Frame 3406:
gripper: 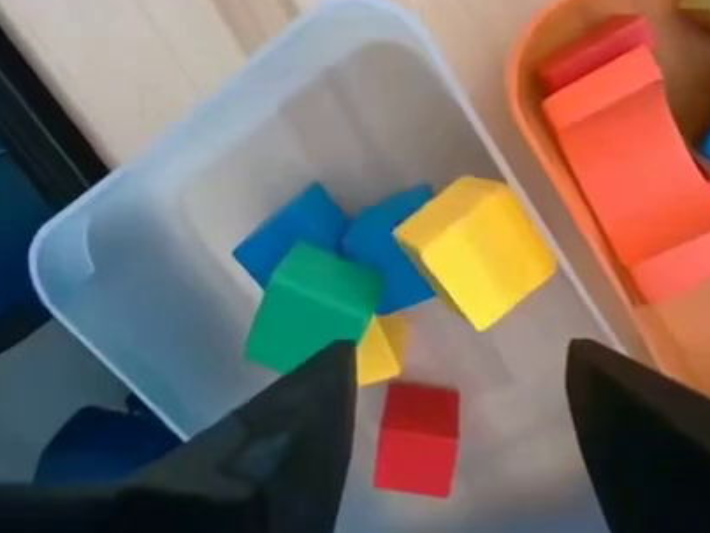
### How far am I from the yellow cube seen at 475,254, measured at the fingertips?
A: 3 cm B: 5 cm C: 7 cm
B

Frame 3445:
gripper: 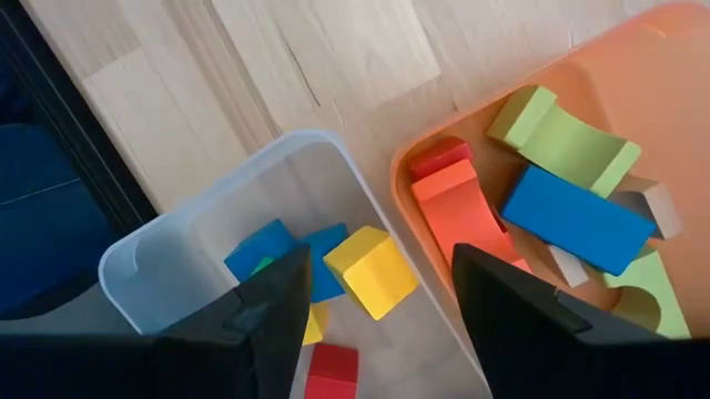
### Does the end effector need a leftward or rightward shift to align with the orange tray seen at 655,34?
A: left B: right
B

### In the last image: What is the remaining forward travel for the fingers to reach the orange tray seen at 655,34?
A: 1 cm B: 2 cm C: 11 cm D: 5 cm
C

